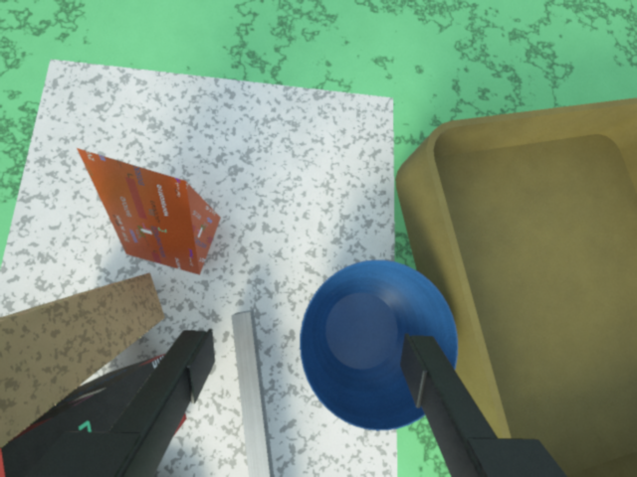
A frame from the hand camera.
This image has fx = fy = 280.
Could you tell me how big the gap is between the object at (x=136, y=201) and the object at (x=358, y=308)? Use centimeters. 9.6
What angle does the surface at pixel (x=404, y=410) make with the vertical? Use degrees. 11
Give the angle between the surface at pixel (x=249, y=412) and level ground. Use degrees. 0
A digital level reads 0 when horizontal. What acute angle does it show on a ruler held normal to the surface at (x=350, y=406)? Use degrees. 18
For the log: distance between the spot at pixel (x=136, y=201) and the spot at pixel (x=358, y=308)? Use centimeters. 19.1
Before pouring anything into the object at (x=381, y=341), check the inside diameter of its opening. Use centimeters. 11.4
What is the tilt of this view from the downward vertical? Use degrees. 12
